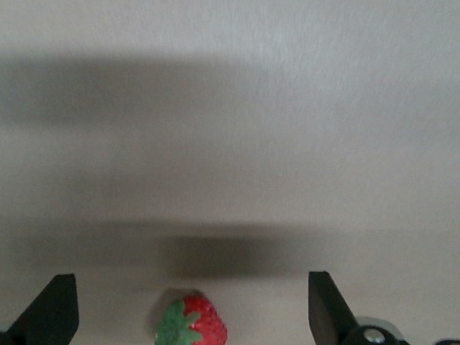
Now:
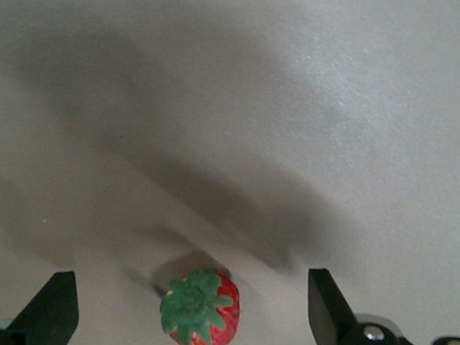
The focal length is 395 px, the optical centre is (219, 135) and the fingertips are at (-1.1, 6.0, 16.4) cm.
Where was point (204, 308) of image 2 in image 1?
[180, 333]
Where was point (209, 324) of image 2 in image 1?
[190, 342]
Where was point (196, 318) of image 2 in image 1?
[178, 344]
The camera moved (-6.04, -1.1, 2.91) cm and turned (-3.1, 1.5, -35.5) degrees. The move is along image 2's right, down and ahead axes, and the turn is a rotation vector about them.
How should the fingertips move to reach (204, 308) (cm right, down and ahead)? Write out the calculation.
Match in image 1: (180, 333)
Lens distortion: small
Corrected for the turn = (180, 333) rotated by (3.1, -1.5, 35.5) degrees = (71, 248)
Disparity in x = 71 - 204 = -133 px
Pixels from centre = 71 - 219 = -148 px
Depth = (focal length × move right - pixels from centre × move ahead) / disparity = (395 × (-6.04) - (-148) × 2.91) / (-133) = (-2385.8 - (-430.68)) / (-133) = -1955.12 / (-133) = 14.7 cm
Right of the camera = (x - centre x) × depth / focal length = (204 - 219) × 14.7 / 395 = -0.6 cm
Down from the camera = (y - centre y) × depth / focal length = (308 - 135) × 14.7 / 395 = 6.4 cm
Offset = (right, down, depth) - fingertips = (-0.6, 6.4, 14.7) - (-1.1, 6.0, 16.4) = (0.5, 0.4, -1.7) cm
Between the fingers? yes
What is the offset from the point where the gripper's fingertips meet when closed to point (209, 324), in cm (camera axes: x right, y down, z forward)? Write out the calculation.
Match in image 1: (190, 342)
Lens distortion: small
Corrected for the turn = (190, 342) rotated by (3.1, -1.5, 35.5) degrees = (74, 261)
Disparity in x = 74 - 209 = -135 px
Pixels from centre = 74 - 219 = -145 px
Depth = (focal length × move right - pixels from centre × move ahead) / disparity = (395 × (-6.04) - (-145) × 2.91) / (-135) = (-2385.8 - (-421.95)) / (-135) = -1963.85 / (-135) = 14.5 cm
Right of the camera = (x - centre x) × depth / focal length = (209 - 219) × 14.5 / 395 = -0.4 cm
Down from the camera = (y - centre y) × depth / focal length = (324 - 135) × 14.5 / 395 = 6.9 cm
Offset = (right, down, depth) - fingertips = (-0.4, 6.9, 14.5) - (-1.1, 6.0, 16.4) = (0.7, 0.9, -1.9) cm
Between the fingers? yes
